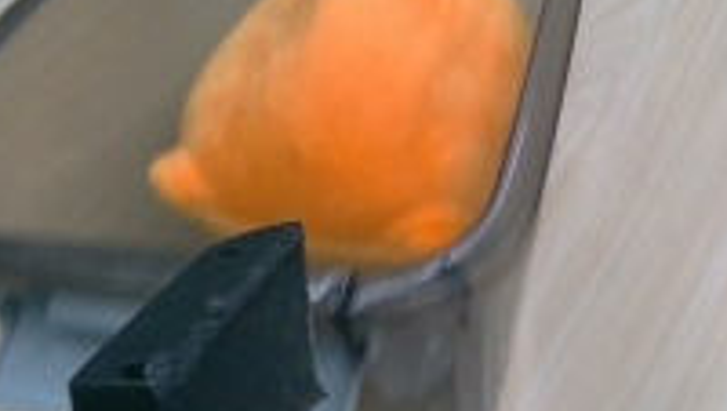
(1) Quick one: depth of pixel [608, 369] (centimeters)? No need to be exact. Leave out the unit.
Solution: 28
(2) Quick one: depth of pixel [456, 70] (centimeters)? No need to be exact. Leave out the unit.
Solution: 26
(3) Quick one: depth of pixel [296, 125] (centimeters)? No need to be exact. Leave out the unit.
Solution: 25
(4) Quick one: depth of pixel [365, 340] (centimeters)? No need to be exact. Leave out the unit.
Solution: 17
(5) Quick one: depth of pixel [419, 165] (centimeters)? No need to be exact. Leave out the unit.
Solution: 25
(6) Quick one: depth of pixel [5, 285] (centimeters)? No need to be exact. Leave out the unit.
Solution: 19
